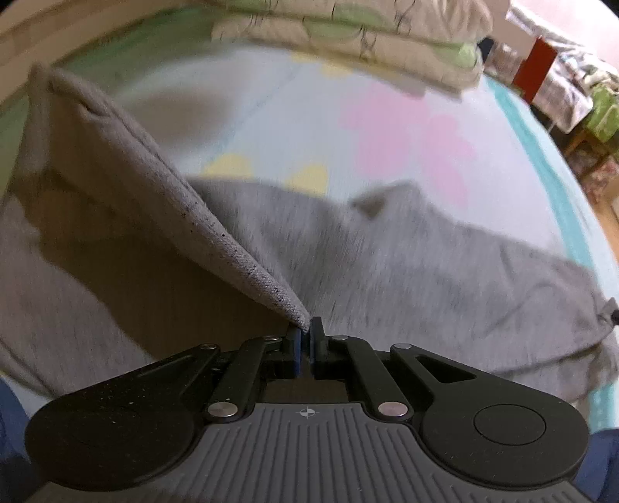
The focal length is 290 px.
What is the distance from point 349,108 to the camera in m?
0.384

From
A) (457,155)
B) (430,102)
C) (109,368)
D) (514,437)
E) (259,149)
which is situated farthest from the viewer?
(430,102)

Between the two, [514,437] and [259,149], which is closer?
[514,437]

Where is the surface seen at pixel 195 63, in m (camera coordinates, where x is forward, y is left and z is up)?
(0.419, 0.204, 0.368)

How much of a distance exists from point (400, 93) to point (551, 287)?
419 millimetres

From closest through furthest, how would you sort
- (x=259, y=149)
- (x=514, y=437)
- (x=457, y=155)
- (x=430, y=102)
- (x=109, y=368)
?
1. (x=514, y=437)
2. (x=109, y=368)
3. (x=259, y=149)
4. (x=457, y=155)
5. (x=430, y=102)

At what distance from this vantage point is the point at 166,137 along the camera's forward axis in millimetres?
289

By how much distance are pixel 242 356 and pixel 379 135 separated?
355mm

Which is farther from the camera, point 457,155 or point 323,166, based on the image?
point 457,155

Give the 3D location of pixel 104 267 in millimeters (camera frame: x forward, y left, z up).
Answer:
(182, 153, -5)

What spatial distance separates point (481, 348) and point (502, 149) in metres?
0.444

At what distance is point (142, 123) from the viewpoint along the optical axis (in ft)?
0.986

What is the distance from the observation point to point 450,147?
1.256 ft

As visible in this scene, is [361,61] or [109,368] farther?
[361,61]

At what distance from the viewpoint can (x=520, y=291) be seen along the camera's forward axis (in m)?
0.236

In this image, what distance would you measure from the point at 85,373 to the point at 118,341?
3.7 centimetres

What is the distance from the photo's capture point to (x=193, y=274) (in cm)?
19.1

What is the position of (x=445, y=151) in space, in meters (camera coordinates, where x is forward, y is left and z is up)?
(0.372, -0.208, 0.162)

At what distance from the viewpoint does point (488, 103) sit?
0.575m

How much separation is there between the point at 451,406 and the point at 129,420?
0.077 m

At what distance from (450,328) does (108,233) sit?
0.926 ft

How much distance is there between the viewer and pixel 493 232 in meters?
0.295

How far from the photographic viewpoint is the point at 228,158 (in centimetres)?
28.3
